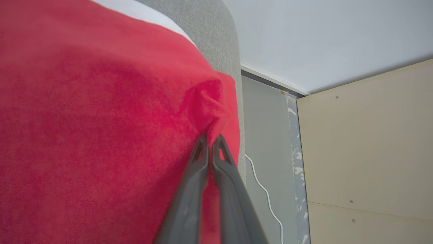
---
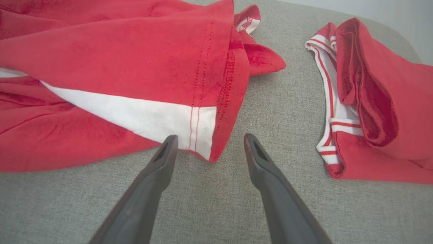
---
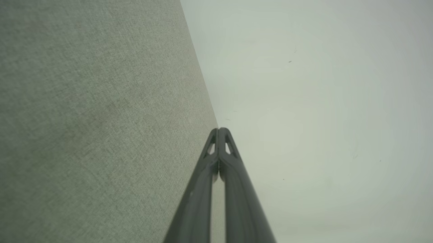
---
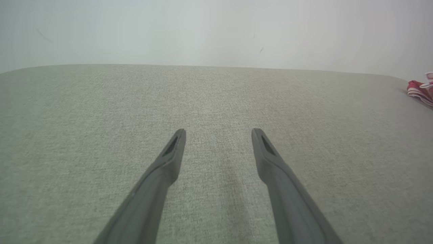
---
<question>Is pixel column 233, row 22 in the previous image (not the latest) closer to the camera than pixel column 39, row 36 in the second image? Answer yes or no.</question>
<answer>No</answer>
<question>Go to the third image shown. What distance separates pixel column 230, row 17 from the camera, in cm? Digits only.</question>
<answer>44.5</answer>
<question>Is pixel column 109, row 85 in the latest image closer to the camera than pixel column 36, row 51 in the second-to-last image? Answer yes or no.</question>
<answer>No</answer>
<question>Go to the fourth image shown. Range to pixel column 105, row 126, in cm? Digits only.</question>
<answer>16.7</answer>
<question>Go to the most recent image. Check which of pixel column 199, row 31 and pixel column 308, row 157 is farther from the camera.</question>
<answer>pixel column 199, row 31</answer>
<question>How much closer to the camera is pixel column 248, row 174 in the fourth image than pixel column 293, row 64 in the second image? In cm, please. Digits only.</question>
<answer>5.2</answer>
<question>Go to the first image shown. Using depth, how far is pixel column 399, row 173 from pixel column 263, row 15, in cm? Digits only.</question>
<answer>69.4</answer>
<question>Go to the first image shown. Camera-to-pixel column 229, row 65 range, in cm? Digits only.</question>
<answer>25.6</answer>
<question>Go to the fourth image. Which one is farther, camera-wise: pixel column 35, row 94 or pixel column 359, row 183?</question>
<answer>pixel column 35, row 94</answer>
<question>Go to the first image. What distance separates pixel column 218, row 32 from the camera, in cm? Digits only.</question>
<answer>25.8</answer>
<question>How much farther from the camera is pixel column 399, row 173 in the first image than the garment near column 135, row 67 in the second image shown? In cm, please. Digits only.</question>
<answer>41.9</answer>
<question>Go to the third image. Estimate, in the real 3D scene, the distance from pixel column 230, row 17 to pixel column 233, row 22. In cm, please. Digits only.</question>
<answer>1.8</answer>
